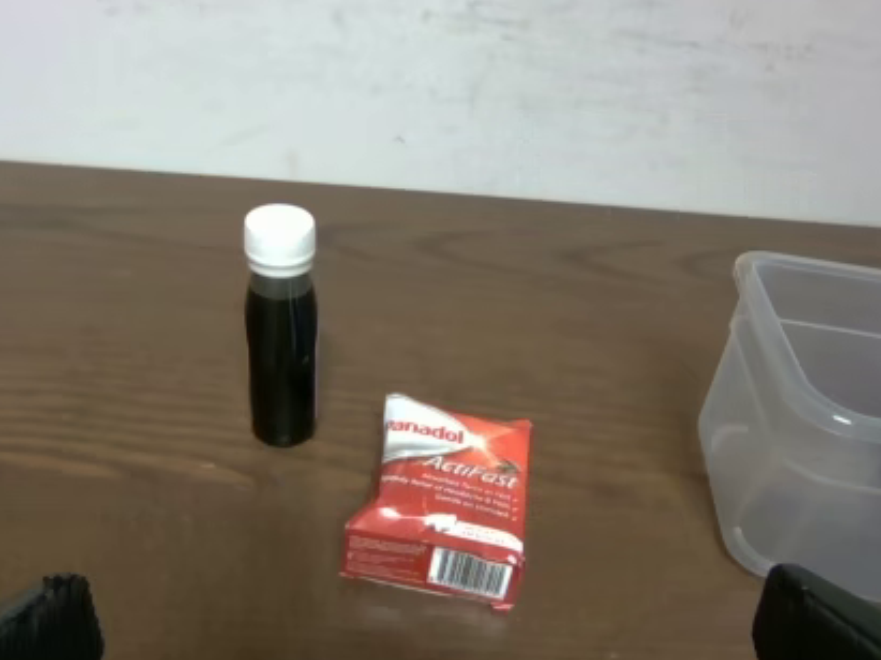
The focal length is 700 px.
Horizontal direction for moving the container seen at (864, 348) to the white cap seen at (279, 226)? (left/right)
left
On the screen, to get to the container seen at (864, 348), which vertical direction does the white cap seen at (279, 226) need to take?
down
In terms of width, is the white cap seen at (279, 226) larger than 60 mm? (Y/N)
N
